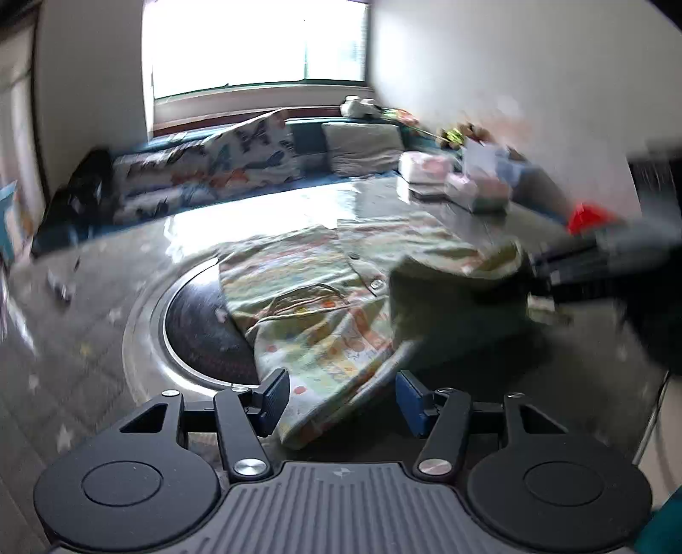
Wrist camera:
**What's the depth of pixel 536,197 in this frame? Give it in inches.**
67.7 in

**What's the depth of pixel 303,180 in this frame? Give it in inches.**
75.2 in

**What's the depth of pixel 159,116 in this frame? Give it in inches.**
76.2 in

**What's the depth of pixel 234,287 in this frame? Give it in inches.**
13.7 in

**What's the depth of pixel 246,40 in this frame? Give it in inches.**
79.8 in

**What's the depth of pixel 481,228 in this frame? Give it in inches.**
20.3 in

